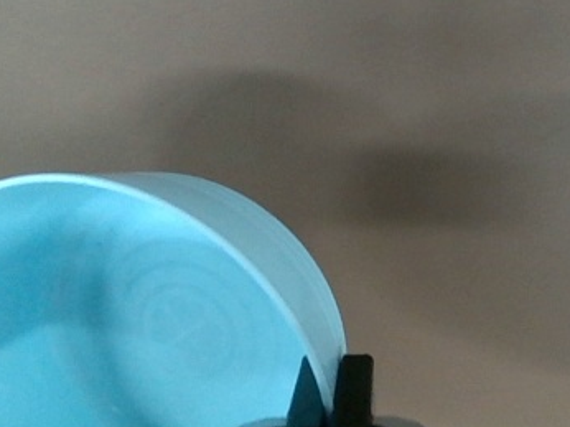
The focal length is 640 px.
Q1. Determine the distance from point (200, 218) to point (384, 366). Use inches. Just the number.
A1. 7.1

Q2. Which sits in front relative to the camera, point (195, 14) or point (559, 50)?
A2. point (559, 50)

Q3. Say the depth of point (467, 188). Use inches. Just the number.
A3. 9.6

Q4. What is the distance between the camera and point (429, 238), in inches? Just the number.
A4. 10.2

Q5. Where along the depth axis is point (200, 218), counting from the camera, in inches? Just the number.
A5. 5.6

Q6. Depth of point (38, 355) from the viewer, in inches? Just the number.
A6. 7.8

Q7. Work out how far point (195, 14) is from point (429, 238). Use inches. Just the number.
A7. 5.1

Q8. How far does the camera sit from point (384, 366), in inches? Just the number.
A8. 11.6

